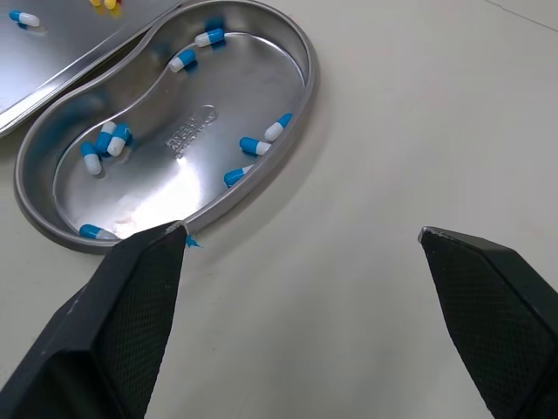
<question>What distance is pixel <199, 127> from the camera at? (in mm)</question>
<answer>199 mm</answer>
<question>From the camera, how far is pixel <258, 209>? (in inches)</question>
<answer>6.9 in</answer>
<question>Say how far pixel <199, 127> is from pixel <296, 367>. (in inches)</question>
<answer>5.5 in</answer>
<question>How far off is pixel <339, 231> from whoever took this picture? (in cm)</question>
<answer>16.9 cm</answer>
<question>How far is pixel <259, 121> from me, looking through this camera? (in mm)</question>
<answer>197 mm</answer>
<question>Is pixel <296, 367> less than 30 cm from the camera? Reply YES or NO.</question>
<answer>YES</answer>
